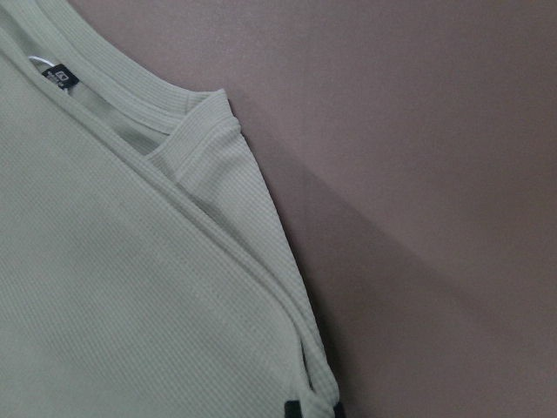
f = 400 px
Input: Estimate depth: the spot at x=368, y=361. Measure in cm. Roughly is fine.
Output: It's 19cm away.
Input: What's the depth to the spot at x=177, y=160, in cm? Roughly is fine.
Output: About 21cm from the camera.
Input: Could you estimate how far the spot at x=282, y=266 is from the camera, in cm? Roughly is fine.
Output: 18cm, roughly.
